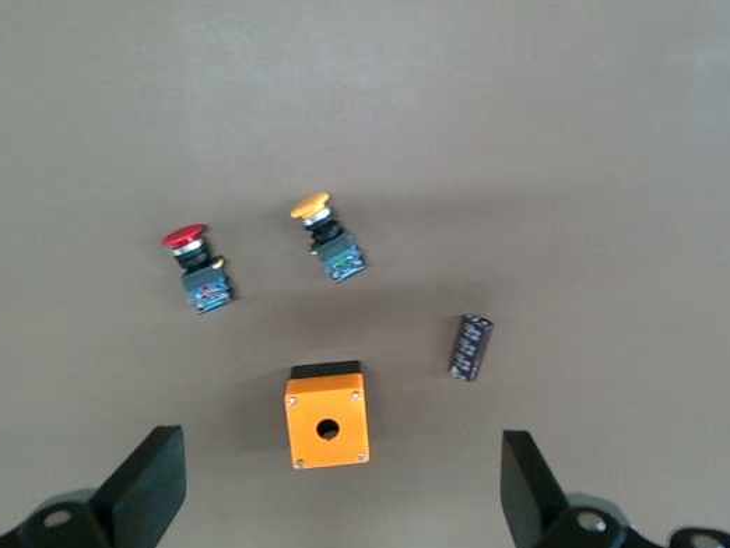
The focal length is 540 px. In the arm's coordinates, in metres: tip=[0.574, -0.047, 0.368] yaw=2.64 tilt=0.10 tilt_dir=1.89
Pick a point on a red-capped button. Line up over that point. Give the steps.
Red-capped button: pixel (189, 234)
Where the gripper would land: (341, 244)
Gap right in the picture ≈ -0.136 m
Gap up in the picture ≈ 0.012 m
Picture right, in the arm's axes = (cos(yaw), sin(yaw)) = (cos(2.64), sin(2.64)) = (-0.877, 0.481)
Picture up, in the arm's axes = (-sin(yaw), cos(yaw)) = (-0.481, -0.877)
Move = gap right * picture right + gap up * picture up = -0.136 * (-0.877, 0.481) + 0.012 * (-0.481, -0.877) = (0.114, -0.076) m
Target = tip + move = (0.574, -0.047) + (0.114, -0.076) = (0.688, -0.123) m
Distance to move = sqrt(0.114^2 + (-0.076)^2) = 0.137 m
Lined up already (within 0.02 m)? 0.137 >= 0.02, so no
